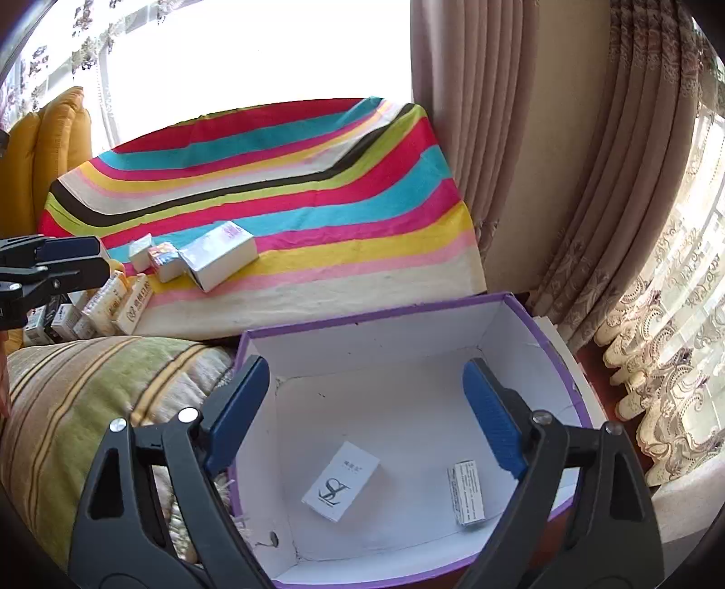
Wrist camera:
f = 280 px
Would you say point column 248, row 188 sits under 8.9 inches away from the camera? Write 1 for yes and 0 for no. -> 0
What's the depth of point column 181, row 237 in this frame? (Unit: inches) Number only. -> 14.7
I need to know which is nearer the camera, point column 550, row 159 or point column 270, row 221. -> point column 270, row 221
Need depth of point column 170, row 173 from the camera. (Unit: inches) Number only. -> 22.1
